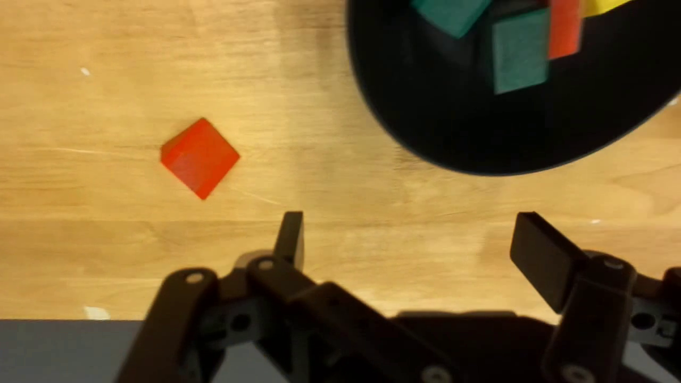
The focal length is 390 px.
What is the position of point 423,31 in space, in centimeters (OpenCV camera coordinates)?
(4.8, -9.7, 23.4)

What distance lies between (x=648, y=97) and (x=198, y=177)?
0.873ft

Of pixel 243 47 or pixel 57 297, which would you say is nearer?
pixel 243 47

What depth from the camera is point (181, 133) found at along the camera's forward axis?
28.2 centimetres

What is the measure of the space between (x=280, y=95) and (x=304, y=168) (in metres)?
0.06

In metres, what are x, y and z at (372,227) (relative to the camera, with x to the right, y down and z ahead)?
(0.026, 0.029, 0.339)

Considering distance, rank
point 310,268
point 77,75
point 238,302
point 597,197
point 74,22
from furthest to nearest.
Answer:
point 310,268 > point 597,197 > point 77,75 > point 74,22 > point 238,302

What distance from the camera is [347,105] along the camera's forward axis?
27.0cm

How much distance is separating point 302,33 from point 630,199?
283 millimetres

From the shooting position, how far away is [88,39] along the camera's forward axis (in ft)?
0.81

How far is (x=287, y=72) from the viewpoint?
0.26 m

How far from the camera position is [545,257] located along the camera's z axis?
0.14 m

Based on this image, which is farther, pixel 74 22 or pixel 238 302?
pixel 74 22

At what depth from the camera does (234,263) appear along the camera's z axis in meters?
0.37

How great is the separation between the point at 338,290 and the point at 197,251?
0.30m

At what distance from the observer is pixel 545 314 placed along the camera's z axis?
1.342ft

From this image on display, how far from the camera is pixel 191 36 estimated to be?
245 millimetres

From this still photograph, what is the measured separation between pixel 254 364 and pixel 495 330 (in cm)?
44.8

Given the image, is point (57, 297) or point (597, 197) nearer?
point (597, 197)

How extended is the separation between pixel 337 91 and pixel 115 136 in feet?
0.56

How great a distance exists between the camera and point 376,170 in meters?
0.30

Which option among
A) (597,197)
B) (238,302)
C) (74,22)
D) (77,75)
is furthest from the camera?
(597,197)

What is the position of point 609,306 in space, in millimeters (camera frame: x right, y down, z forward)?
(62, 26, 90)
